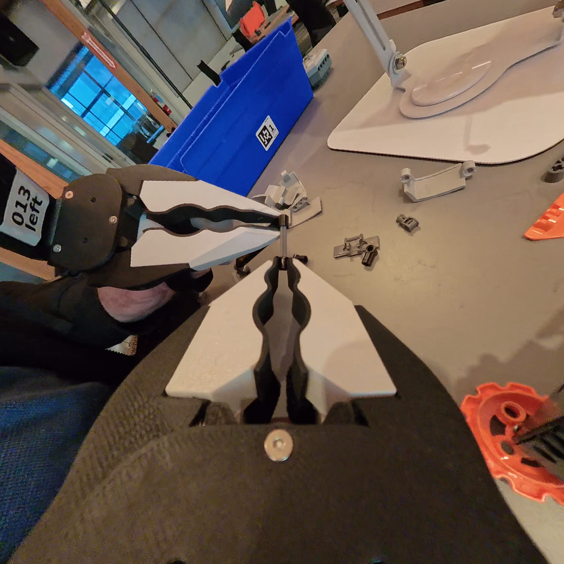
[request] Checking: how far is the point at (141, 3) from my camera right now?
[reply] 4346 mm
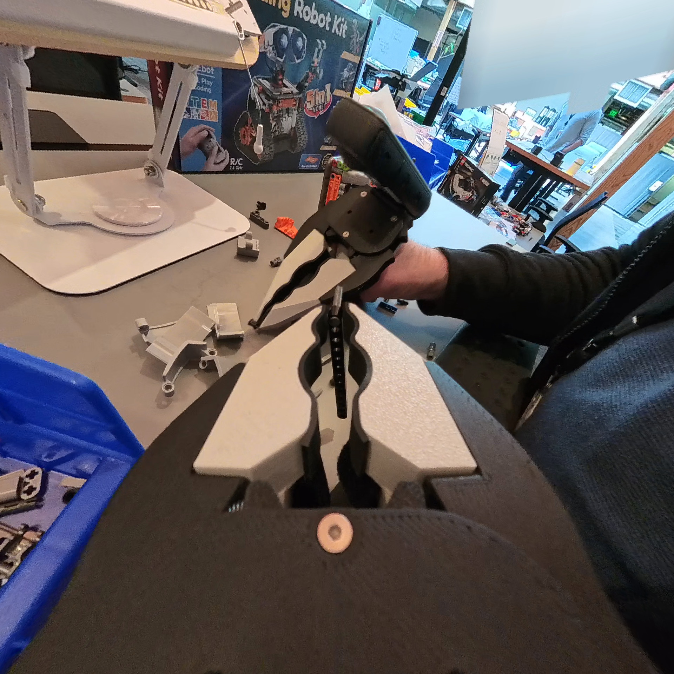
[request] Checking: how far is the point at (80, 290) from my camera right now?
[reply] 232 mm
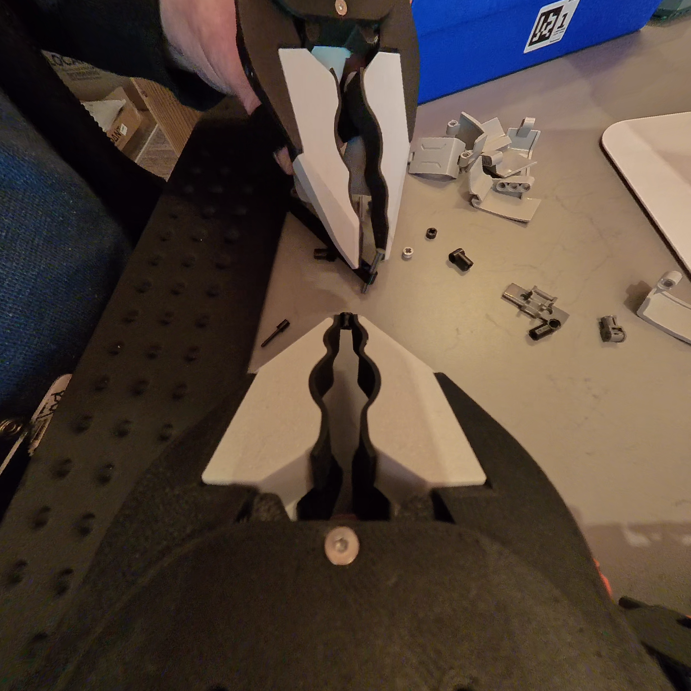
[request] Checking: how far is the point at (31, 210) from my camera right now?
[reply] 150 mm
